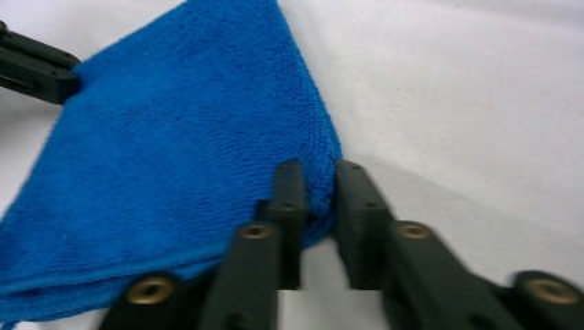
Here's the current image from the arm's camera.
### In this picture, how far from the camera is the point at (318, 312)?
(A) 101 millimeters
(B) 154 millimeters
A

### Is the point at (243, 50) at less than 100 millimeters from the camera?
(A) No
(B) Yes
A

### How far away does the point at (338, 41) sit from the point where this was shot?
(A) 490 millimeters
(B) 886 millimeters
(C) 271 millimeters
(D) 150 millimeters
D

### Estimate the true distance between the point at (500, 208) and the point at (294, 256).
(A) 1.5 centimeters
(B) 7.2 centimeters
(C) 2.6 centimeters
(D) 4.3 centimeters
B

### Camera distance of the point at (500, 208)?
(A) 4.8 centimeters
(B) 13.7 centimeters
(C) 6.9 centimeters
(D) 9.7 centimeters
D

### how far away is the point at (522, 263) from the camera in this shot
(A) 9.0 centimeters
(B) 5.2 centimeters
A

